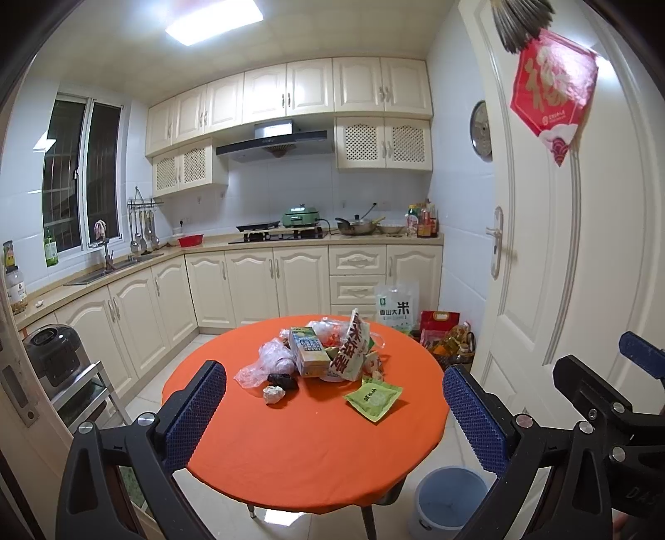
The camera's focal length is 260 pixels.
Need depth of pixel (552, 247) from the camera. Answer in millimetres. 435 mm
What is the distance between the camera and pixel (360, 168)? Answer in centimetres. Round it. 171 cm
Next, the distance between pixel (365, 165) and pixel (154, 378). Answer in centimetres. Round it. 202 cm
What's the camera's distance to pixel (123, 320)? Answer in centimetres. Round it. 112 cm
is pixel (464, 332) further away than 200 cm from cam no
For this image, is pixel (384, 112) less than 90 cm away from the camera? no
